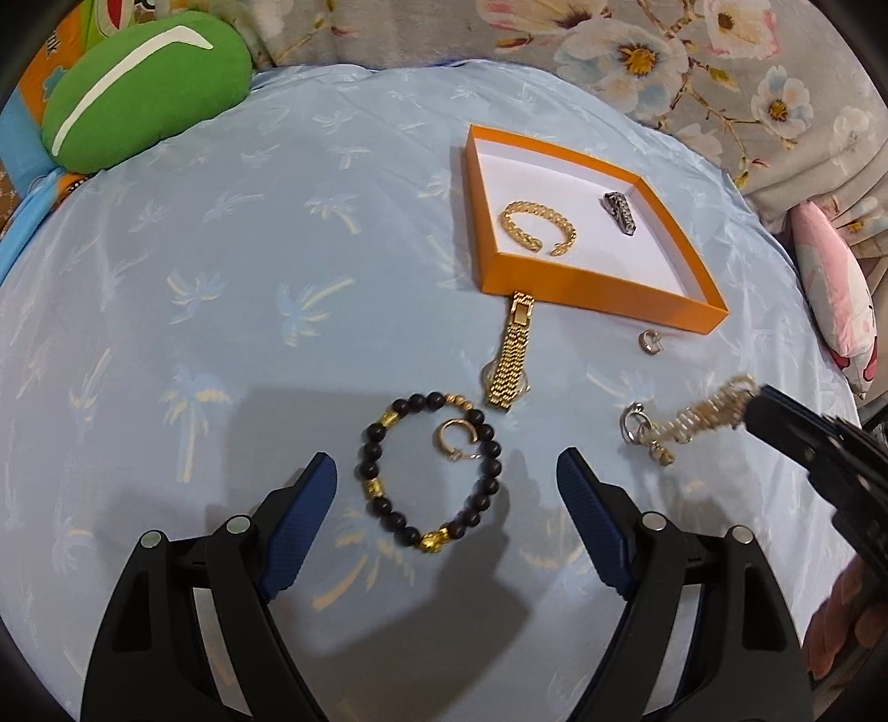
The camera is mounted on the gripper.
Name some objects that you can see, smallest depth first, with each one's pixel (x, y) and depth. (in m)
- black bead bracelet: [473, 419], 0.150 m
- gold wristwatch: [509, 381], 0.163 m
- small silver ring: [635, 410], 0.173 m
- small silver ring: [650, 341], 0.205 m
- orange box: [655, 275], 0.251 m
- silver hair clip: [616, 203], 0.281 m

